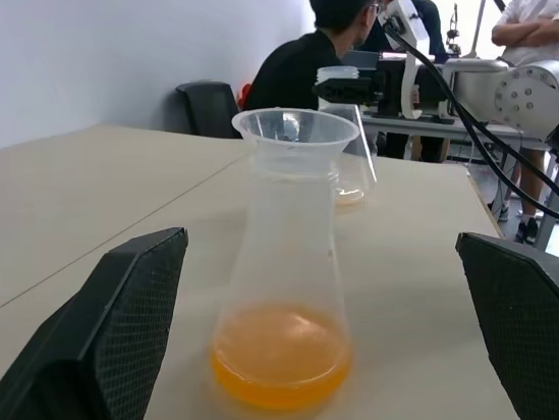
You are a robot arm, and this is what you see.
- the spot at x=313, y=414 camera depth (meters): 0.224
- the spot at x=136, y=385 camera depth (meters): 0.070
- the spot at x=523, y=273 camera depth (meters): 0.072
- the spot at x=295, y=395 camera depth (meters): 0.229
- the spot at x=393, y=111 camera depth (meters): 0.399
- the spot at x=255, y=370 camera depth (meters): 0.236
